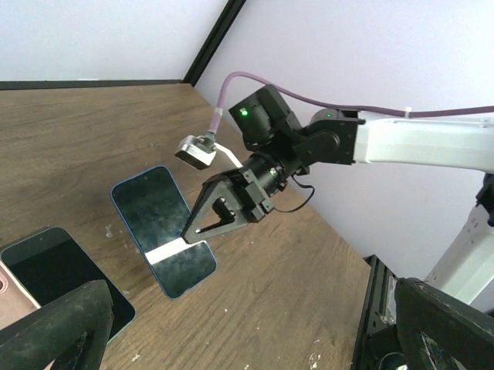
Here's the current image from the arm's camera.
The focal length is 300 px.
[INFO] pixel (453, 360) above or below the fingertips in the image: Below
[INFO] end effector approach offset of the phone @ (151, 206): 238 mm
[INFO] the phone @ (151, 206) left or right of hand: Left
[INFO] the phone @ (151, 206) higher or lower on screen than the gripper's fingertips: Higher
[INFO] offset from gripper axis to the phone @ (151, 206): 115 mm to the left and 96 mm down
